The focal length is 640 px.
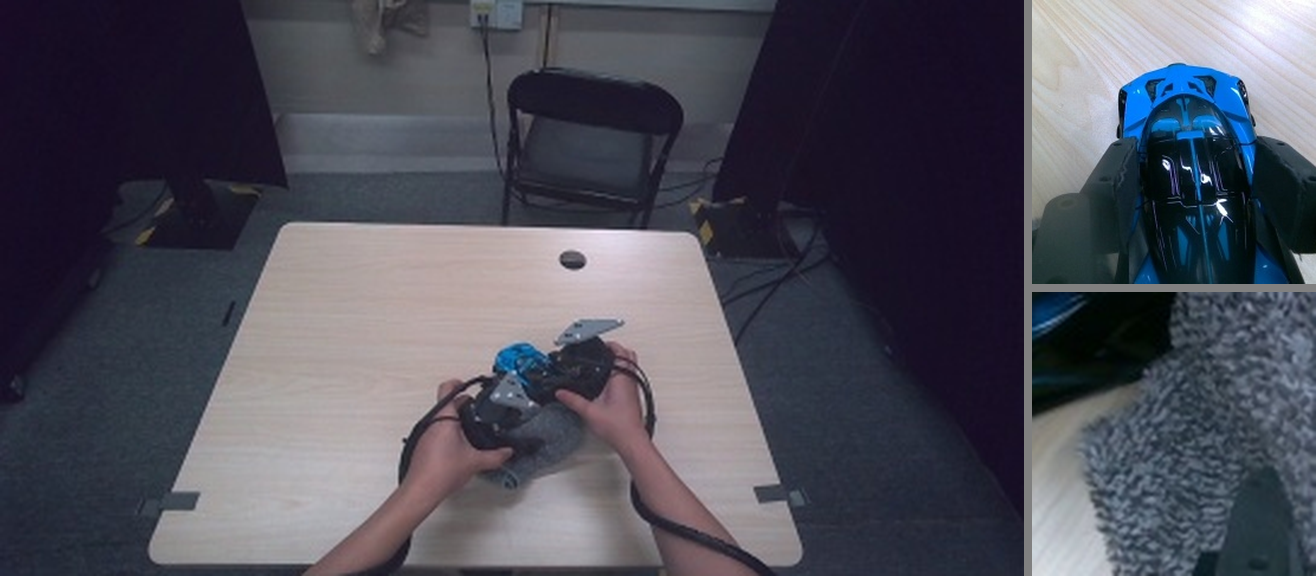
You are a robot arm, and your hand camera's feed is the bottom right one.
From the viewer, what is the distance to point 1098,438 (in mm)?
139

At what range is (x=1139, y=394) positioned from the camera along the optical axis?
140 mm

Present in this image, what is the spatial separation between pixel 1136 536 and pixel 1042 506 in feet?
0.112

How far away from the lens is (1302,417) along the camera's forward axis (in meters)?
0.085

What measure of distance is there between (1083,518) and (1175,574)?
1.41 inches

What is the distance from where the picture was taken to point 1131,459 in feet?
0.403

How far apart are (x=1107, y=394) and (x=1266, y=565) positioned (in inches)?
3.42

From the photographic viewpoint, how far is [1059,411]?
0.497 ft

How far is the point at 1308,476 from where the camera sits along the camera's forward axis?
8.1 centimetres

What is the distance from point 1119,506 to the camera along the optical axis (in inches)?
4.70

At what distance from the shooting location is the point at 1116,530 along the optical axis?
12.0 cm

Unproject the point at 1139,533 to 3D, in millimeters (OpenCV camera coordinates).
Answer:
(-5, 17, 114)

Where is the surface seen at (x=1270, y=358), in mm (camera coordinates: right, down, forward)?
(14, -11, 91)

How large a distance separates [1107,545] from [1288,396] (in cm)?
5.4

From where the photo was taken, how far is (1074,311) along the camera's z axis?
13.3cm

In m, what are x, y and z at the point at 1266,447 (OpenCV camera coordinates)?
(0.013, 0.002, 0.091)
